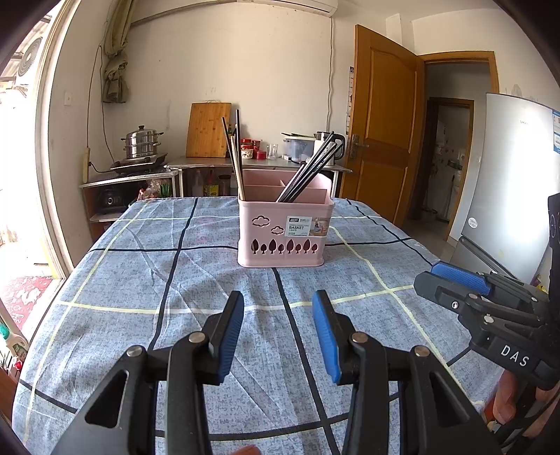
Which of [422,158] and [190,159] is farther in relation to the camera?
[422,158]

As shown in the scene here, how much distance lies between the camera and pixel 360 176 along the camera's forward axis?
150.1 cm

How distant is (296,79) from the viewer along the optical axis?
136.0 cm

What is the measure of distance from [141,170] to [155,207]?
792mm

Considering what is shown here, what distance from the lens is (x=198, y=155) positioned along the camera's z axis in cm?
143.3

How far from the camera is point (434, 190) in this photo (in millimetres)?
2845

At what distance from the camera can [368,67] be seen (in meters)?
1.085

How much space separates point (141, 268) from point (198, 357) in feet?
0.978

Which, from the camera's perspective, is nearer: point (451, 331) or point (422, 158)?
point (451, 331)

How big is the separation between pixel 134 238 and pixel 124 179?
937 millimetres

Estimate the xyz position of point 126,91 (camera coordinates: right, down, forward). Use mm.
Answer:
(-1169, -1163, 1055)

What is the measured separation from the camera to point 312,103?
58.40 inches

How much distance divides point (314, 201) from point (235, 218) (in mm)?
213

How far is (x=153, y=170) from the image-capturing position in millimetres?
1107

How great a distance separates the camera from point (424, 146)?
237.4 cm

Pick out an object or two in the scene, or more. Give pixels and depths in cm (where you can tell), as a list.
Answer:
- pink utensil basket (283, 230): 32.3 cm
- fridge (515, 181)
- blue checked tablecloth (139, 280): 27.2 cm
- steamer pot (141, 143): 106.4 cm

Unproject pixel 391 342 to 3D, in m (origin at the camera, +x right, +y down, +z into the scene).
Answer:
(0.139, 0.123, 0.214)

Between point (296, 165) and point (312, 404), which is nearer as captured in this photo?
point (312, 404)
